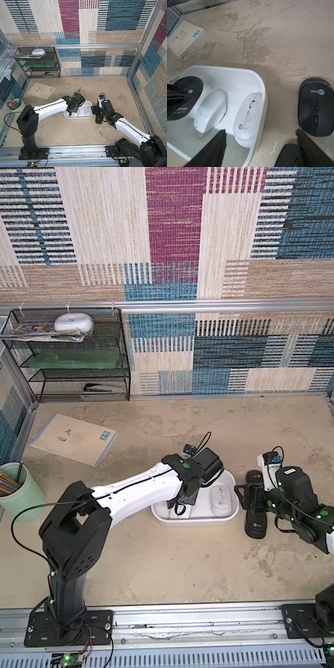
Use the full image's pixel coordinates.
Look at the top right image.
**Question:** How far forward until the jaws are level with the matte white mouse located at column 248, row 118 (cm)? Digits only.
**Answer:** 7

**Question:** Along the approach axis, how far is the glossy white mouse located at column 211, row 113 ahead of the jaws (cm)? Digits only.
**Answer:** 11

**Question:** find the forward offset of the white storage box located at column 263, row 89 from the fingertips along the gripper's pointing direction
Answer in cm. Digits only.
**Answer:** 8

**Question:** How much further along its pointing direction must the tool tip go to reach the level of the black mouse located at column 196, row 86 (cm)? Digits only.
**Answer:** 11

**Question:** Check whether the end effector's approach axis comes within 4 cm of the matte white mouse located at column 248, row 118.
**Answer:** no

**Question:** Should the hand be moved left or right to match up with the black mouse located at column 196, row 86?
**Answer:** left

